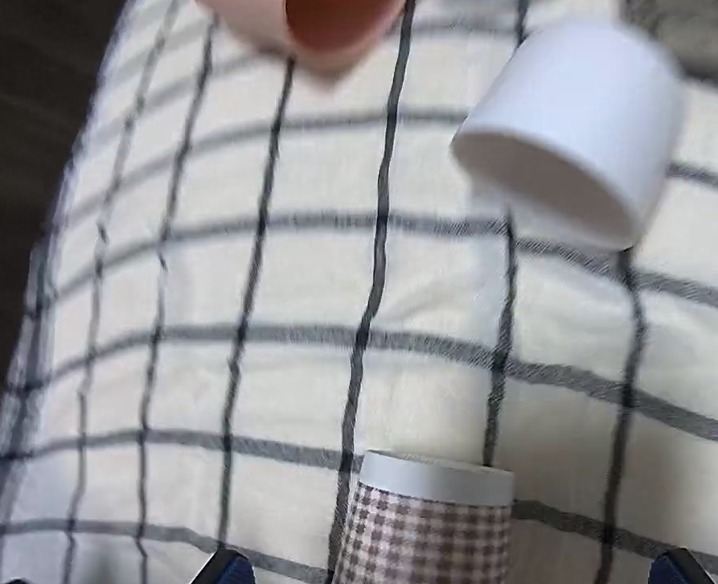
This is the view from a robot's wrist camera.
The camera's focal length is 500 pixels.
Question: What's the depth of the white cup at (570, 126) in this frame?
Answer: Approximately 12.0 centimeters

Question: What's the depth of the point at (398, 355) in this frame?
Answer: Approximately 19.1 centimeters

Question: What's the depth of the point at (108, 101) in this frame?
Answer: Approximately 31.1 centimeters

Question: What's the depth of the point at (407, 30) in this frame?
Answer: Approximately 22.4 centimeters

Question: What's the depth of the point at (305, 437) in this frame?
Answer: Approximately 20.0 centimeters

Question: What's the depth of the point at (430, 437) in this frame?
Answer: Approximately 18.0 centimeters

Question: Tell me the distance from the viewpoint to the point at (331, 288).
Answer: Approximately 20.9 centimeters

